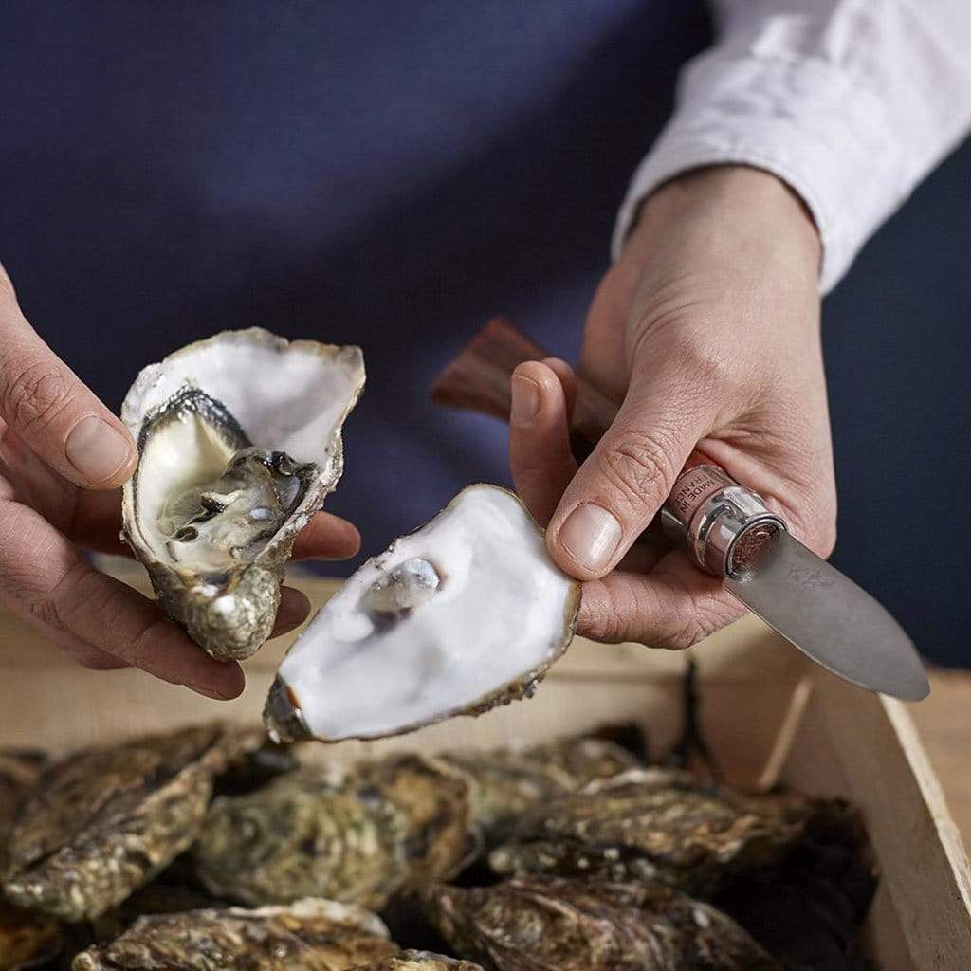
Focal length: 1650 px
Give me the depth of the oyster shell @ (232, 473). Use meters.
0.485 meters

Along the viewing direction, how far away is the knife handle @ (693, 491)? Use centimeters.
47.3 centimeters

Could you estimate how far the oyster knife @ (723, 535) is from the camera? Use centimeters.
45.9 centimeters

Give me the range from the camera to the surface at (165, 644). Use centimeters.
46.1 centimeters

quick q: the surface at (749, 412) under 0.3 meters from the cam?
no

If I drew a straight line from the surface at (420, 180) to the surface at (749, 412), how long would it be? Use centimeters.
25.0 centimeters

